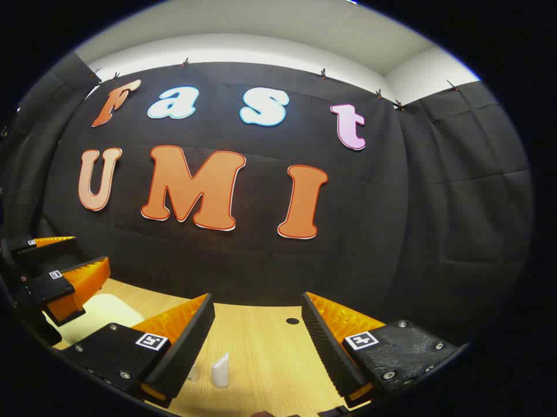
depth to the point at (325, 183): 28 inches
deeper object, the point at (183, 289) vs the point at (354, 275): The point at (354, 275)
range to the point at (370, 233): 29 inches
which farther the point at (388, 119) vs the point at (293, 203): The point at (388, 119)
